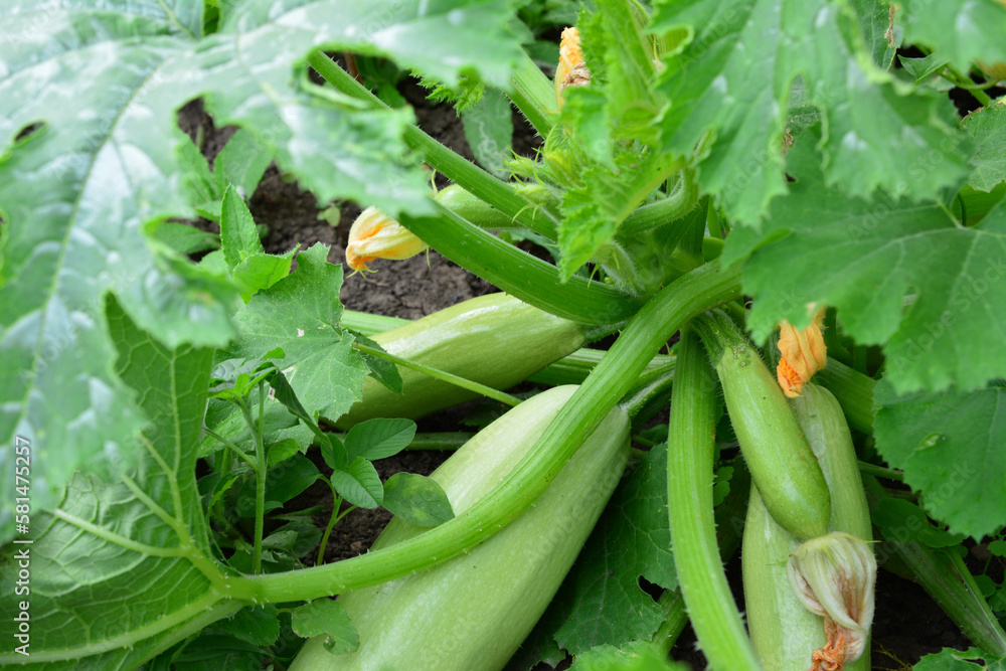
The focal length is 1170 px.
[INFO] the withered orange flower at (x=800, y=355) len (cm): 5
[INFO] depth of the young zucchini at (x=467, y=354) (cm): 74
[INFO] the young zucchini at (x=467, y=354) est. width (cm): 6
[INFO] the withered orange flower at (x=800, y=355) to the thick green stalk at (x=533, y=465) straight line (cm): 15
